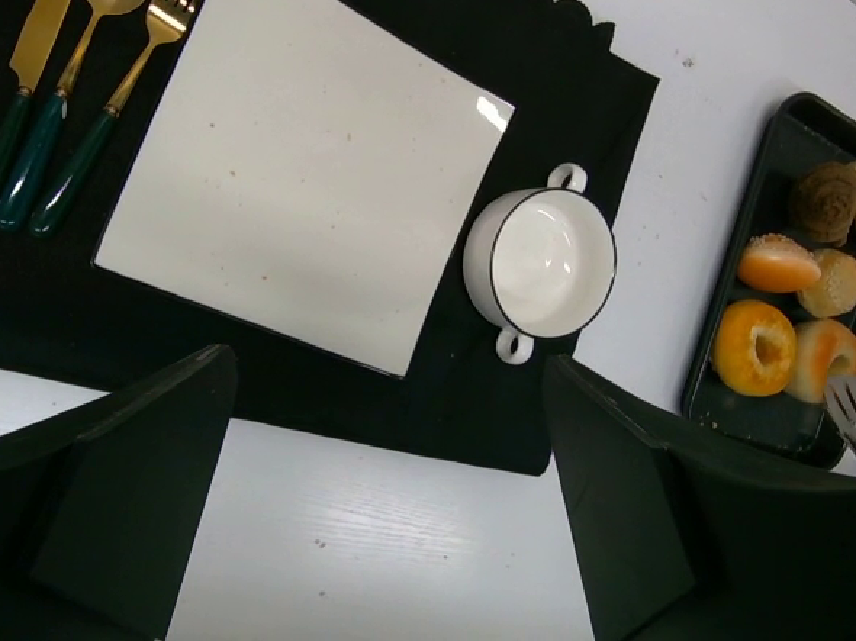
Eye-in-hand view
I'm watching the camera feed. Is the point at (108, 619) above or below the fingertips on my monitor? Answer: below
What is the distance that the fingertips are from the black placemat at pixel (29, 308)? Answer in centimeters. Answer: 28
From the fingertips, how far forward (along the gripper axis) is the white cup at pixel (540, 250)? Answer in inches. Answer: 9
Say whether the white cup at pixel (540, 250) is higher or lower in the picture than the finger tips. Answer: higher
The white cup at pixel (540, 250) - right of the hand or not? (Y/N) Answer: Y
